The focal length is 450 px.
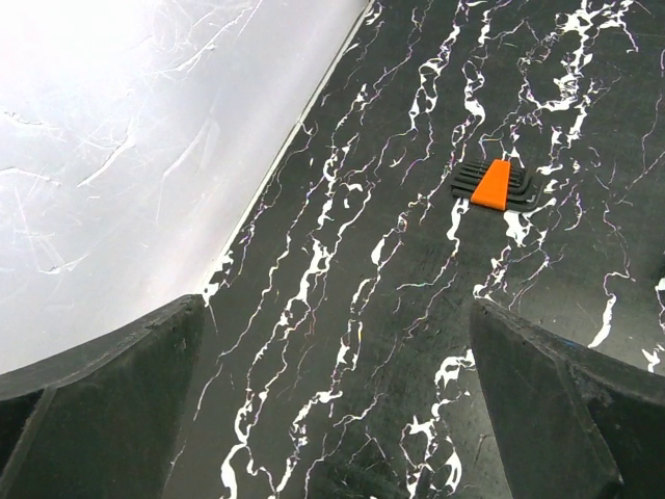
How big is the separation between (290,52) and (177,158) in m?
0.196

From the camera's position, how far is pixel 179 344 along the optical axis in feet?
0.424

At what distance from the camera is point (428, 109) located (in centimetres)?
48.2

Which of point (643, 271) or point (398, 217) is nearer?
point (643, 271)

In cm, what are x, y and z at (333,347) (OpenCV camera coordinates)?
(0.1, 8.7, 39.9)

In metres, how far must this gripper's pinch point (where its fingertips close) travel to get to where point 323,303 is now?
0.271

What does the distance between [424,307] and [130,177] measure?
27.5 cm

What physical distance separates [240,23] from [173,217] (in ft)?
0.656

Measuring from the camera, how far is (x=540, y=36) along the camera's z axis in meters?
0.487

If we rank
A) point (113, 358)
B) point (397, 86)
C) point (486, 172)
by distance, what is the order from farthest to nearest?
point (397, 86)
point (486, 172)
point (113, 358)

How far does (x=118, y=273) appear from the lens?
1.324ft

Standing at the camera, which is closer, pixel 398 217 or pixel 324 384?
pixel 324 384

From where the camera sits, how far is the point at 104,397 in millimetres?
89

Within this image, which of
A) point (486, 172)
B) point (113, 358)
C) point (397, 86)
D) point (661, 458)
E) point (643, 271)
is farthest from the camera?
point (397, 86)

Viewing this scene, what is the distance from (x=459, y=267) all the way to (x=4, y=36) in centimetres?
36.6

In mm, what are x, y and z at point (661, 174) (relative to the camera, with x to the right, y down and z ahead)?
(293, -67, 390)

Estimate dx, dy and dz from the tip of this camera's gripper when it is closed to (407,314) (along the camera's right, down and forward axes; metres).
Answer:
(0.066, 0.038, 0.245)

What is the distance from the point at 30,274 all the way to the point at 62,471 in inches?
12.31

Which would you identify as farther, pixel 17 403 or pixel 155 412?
pixel 155 412

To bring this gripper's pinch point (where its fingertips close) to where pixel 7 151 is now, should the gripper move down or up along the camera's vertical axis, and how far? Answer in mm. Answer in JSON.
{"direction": "up", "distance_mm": 83}

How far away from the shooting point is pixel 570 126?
0.432 meters

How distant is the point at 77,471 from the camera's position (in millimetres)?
80

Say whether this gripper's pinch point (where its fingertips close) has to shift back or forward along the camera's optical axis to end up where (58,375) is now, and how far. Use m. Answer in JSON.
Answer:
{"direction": "back", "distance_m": 0.067}

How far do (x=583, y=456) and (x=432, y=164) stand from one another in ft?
1.300

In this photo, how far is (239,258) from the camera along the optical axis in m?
0.462

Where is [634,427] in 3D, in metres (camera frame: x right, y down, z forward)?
(0.045, 0.027, 0.065)

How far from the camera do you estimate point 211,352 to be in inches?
16.74
